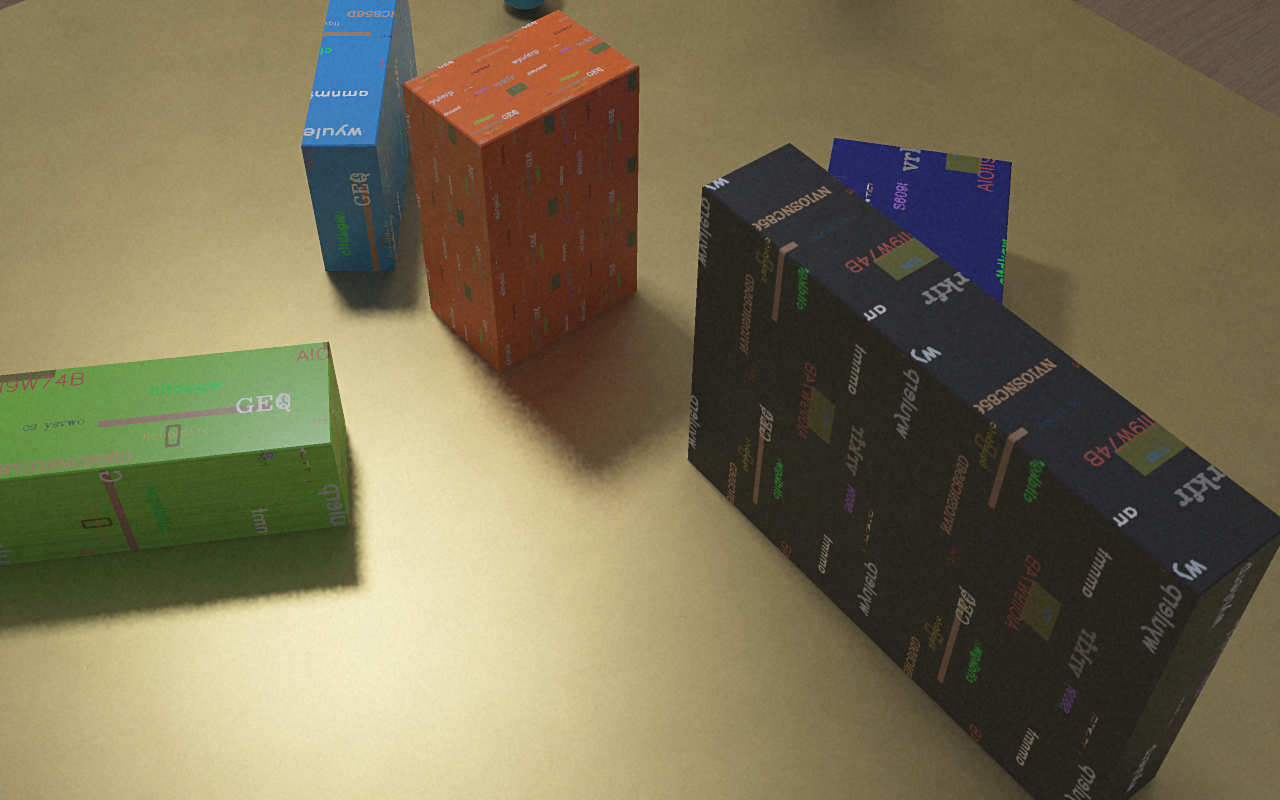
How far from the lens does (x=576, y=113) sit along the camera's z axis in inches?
29.58

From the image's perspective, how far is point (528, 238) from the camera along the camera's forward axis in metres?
0.783

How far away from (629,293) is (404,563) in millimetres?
218

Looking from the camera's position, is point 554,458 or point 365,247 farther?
point 365,247

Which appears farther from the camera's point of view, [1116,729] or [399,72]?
[399,72]

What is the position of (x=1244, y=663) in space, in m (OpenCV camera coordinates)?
(0.283, 0.123, 0.717)

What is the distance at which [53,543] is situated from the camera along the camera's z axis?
0.740 metres

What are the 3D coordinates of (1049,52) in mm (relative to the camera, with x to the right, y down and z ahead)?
(278, -236, 1039)

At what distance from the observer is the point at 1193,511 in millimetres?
542

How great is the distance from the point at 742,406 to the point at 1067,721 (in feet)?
0.670

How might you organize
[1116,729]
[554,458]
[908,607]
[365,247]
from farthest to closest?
1. [365,247]
2. [554,458]
3. [908,607]
4. [1116,729]

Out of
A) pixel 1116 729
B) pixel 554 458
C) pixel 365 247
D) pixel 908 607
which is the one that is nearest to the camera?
pixel 1116 729

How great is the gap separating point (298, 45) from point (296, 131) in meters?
0.093

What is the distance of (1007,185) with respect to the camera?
0.846 m

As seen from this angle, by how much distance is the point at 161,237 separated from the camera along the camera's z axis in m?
0.906

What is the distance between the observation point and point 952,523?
62.1 cm

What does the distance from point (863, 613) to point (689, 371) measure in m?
0.184

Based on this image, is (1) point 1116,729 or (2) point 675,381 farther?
(2) point 675,381

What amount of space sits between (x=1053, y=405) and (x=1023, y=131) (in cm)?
45.1

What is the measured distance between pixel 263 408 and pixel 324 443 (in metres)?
0.039

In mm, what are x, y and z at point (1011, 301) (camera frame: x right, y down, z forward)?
(213, -56, 877)

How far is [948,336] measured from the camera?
0.598 m

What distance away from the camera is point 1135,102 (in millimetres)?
1003
